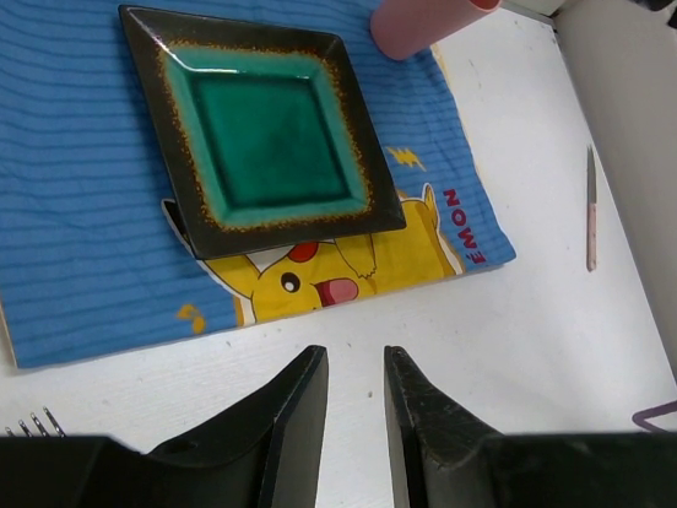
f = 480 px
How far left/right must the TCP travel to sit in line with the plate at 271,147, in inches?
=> 3.1 inches to the left
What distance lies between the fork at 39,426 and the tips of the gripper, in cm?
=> 23.1 centimetres
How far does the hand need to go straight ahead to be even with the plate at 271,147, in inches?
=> 11.0 inches
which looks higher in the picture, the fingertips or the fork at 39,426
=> the fingertips
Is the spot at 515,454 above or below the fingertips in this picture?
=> below
